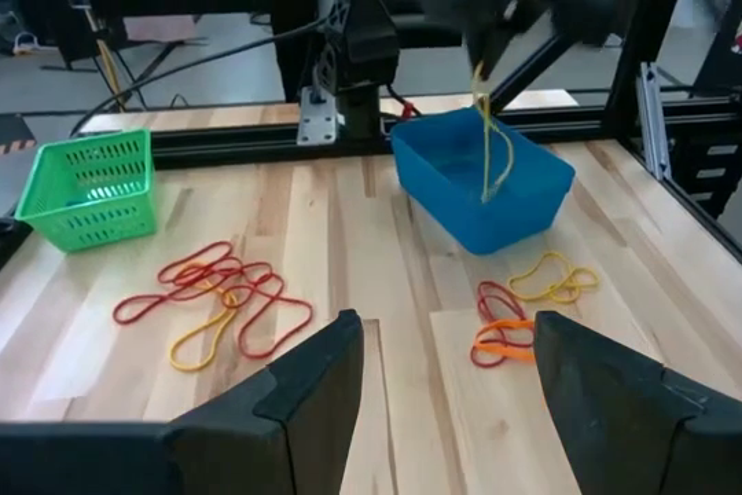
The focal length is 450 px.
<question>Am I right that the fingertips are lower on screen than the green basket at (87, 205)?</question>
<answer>Yes</answer>
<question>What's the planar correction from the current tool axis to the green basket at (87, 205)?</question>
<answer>Left by 31.4 centimeters, down by 4.5 centimeters</answer>
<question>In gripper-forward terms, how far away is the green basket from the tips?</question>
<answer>About 30.5 centimeters</answer>
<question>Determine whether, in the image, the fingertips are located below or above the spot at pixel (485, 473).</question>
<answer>Above</answer>
